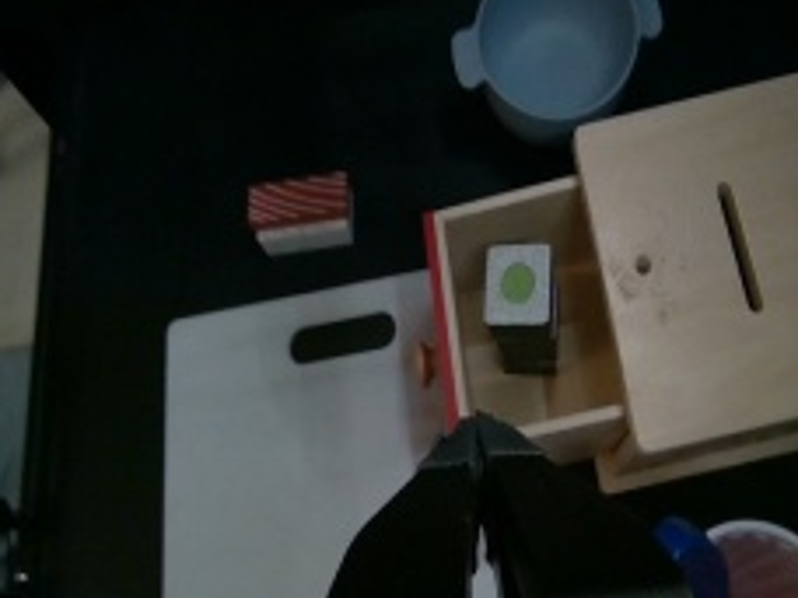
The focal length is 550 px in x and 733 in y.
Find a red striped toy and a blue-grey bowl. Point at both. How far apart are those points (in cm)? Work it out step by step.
Red striped toy: at (302, 201), depth: about 43.6 cm
Blue-grey bowl: at (561, 29), depth: about 48.2 cm
Offset in the image plane: about 25.0 cm
Depth offset = 48.2 - 43.6 = 4.6 cm
Distance = sqrt(offset in the image plane^2 + depth offset^2) = sqrt(25.0^2 + 4.6^2) = 25.4 cm
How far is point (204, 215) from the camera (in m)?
0.47
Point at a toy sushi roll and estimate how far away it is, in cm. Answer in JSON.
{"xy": [519, 292], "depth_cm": 32.8}
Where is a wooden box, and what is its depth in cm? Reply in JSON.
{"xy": [719, 229], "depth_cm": 31.6}
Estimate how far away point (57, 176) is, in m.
0.49
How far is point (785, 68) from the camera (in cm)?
46.5
